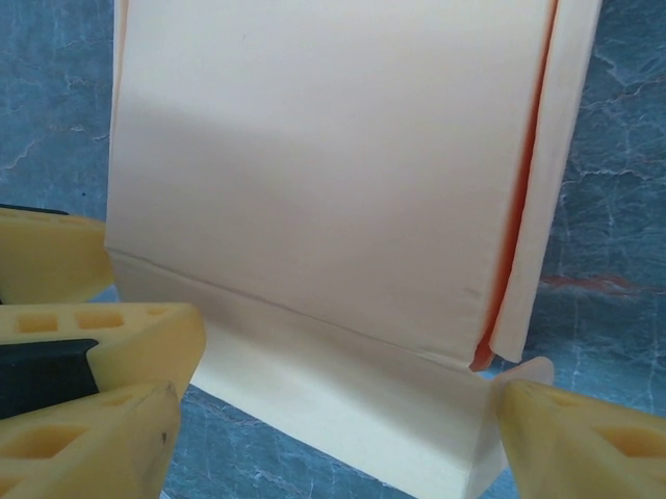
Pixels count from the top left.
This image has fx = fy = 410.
Input: What is the depth value of the spot at pixel x=489, y=431? Answer in cm. No need to be exact. Use a full sentence.
Output: The photo places the spot at pixel x=489, y=431 at a depth of 10 centimeters.
Input: How far away from the viewer does the box at x=333, y=166 sit? Answer in cm. No need to be exact. Use a full sentence.
Output: The distance between the lens and the box at x=333, y=166 is 11 centimeters.
Input: Compute the depth of the spot at pixel x=631, y=136 in camera coordinates. Answer in cm. No need to be exact. Use a full sentence.
Output: Seen from the camera, the spot at pixel x=631, y=136 lies at a depth of 11 centimeters.
Input: At what distance from the camera does the spot at pixel x=273, y=203 appear? Answer in cm. No need to be exact. Use a full sentence.
Output: Along the camera's viewing axis, the spot at pixel x=273, y=203 is 12 centimeters out.
Input: Distance, the spot at pixel x=489, y=431 to the box at x=333, y=166? Answer in cm. No need to be exact. Use a full sentence.
Output: The Euclidean distance from the spot at pixel x=489, y=431 to the box at x=333, y=166 measures 8 centimeters.
Input: distance from the spot at pixel x=36, y=238 to the spot at pixel x=631, y=136? Answer in cm. No need to be exact. Use a full sentence.
Output: The straight-line distance between the spot at pixel x=36, y=238 and the spot at pixel x=631, y=136 is 21 centimeters.
